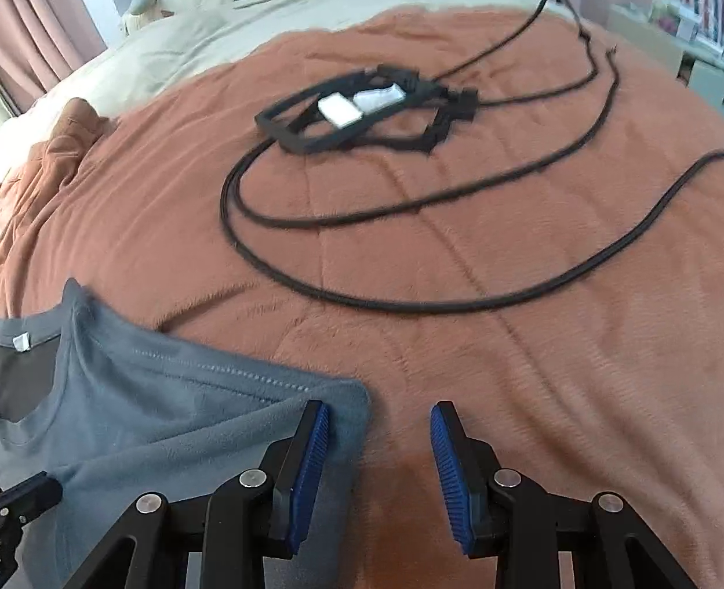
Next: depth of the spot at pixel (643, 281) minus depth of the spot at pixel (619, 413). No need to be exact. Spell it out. twenty-six millimetres
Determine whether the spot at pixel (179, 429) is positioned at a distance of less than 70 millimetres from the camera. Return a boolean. false
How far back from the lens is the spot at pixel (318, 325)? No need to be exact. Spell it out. one hundred sixty-one millimetres
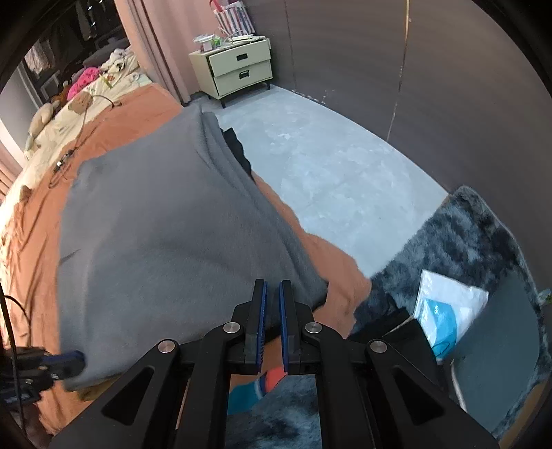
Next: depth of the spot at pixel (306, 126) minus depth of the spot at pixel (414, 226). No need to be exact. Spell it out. four hundred twenty millimetres
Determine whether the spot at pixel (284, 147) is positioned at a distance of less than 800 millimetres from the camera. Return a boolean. false
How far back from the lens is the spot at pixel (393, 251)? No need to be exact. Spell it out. seven hundred sixty-five millimetres
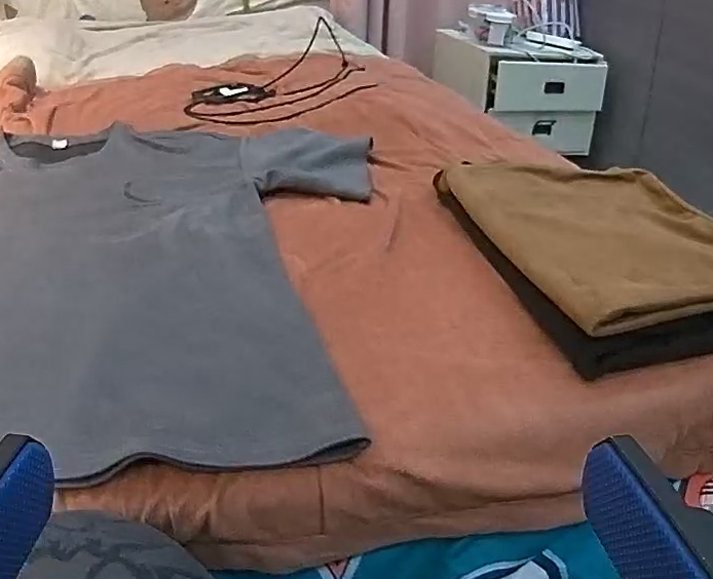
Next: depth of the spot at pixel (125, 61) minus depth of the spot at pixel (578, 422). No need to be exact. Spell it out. nine hundred eighty-three millimetres
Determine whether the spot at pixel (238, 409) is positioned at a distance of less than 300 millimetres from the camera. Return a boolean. false
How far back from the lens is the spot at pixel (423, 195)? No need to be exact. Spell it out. eight hundred forty-six millimetres
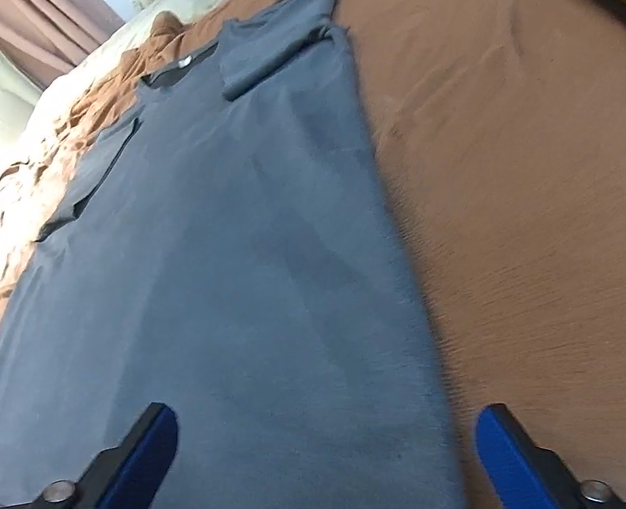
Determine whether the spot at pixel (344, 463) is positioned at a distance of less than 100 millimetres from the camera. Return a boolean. false
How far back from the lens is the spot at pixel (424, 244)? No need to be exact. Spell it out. two hundred seventeen millimetres
